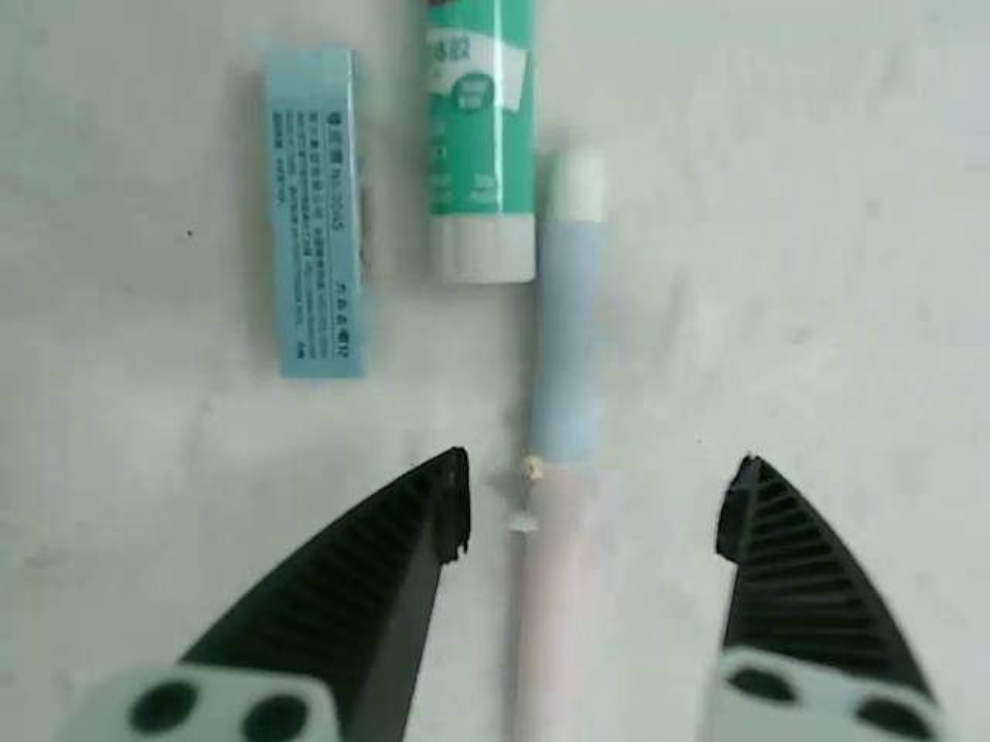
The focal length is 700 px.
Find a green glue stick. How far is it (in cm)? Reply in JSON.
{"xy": [481, 139], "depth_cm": 15.1}
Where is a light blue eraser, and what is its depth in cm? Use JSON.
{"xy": [317, 232], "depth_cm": 15.8}
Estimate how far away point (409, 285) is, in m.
0.179
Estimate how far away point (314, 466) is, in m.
0.190
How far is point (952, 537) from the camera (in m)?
0.210
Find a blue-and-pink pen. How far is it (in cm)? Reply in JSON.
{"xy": [565, 388], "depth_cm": 18.0}
